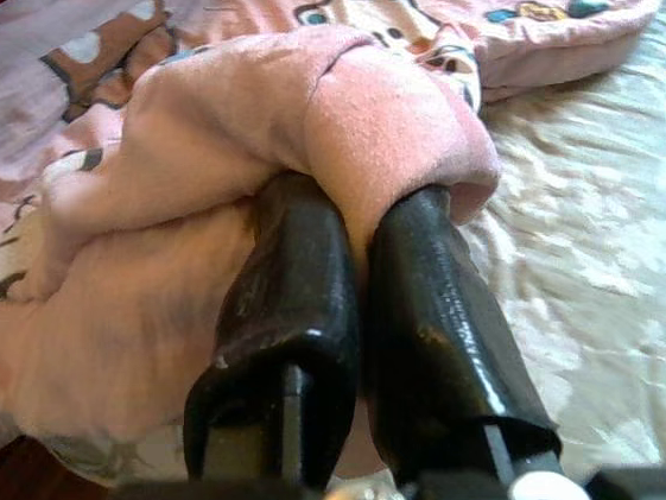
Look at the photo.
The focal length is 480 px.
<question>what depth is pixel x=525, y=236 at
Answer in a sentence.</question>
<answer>The camera is 44.8 cm from pixel x=525, y=236.</answer>
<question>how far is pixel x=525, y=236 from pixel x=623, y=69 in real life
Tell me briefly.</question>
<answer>Best guess: 32.2 cm.</answer>
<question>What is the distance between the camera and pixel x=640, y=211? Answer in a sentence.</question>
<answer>Pixel x=640, y=211 sits about 47.1 cm away.</answer>
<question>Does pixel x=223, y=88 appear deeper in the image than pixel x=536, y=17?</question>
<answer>No.</answer>
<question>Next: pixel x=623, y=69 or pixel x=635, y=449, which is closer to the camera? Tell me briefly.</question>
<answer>Pixel x=635, y=449.</answer>
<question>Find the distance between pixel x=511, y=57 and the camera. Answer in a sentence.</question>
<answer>That's 52.6 cm.</answer>
